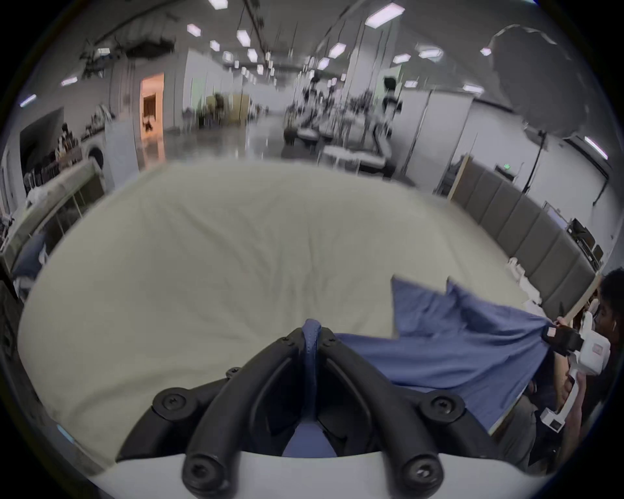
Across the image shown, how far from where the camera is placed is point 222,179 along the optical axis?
65.5 cm

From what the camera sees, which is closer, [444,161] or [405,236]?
[405,236]

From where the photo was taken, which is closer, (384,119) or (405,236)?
(405,236)

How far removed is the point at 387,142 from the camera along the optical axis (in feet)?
7.195

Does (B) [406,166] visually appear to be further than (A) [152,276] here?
Yes

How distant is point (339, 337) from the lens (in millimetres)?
235

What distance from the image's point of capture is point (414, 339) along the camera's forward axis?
0.267m

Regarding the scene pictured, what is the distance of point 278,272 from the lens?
1.130 ft

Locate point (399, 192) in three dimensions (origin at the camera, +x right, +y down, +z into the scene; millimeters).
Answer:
(519, -342, 987)

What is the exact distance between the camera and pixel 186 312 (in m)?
0.240

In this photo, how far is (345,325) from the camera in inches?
11.14

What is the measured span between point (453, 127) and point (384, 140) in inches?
47.55

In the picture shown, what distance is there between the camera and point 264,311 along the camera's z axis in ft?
0.909

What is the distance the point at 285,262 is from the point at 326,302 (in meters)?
0.118

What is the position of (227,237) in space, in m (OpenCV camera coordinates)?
(-0.193, -0.029, 0.393)

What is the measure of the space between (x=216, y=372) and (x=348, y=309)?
0.231 meters

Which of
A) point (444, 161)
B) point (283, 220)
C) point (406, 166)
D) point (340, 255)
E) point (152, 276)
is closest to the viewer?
point (152, 276)

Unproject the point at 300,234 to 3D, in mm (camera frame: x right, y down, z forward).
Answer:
(-29, -38, 450)

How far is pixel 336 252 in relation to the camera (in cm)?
42.4

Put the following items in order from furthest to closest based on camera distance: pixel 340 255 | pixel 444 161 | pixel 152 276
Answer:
pixel 444 161 > pixel 340 255 > pixel 152 276

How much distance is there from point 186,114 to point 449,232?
766.3 centimetres

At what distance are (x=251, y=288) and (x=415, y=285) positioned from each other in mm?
354

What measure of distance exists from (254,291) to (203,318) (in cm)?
9.7
